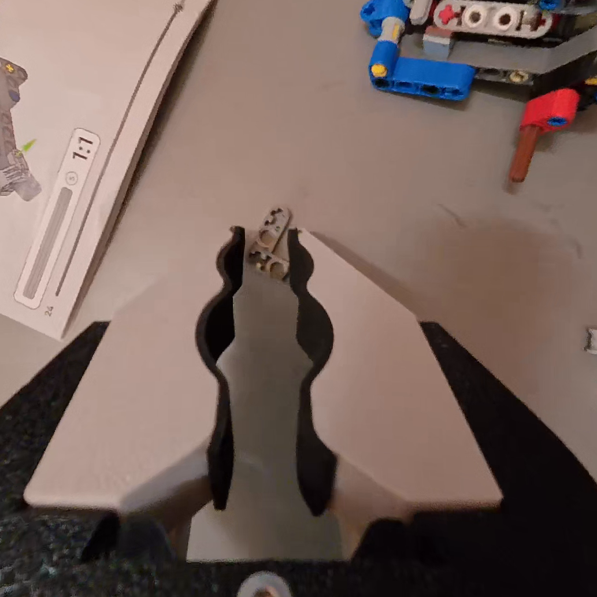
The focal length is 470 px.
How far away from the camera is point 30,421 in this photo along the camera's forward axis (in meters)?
0.07

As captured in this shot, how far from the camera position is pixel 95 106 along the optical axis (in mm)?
149

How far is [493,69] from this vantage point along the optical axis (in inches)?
5.85

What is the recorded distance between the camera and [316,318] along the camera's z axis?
10.2 centimetres

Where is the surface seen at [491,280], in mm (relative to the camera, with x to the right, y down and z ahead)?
(64, -7, 162)

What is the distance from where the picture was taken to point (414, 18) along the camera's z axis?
0.13 metres

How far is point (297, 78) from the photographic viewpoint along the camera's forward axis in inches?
6.30

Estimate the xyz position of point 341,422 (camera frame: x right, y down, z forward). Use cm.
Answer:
(0.6, 2.0, 7.6)

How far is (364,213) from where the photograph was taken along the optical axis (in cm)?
16.1

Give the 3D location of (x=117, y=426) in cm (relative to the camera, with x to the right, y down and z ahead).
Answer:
(-2.9, 2.0, 7.3)

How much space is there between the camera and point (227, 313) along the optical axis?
107 millimetres

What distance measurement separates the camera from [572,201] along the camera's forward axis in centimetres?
16.2
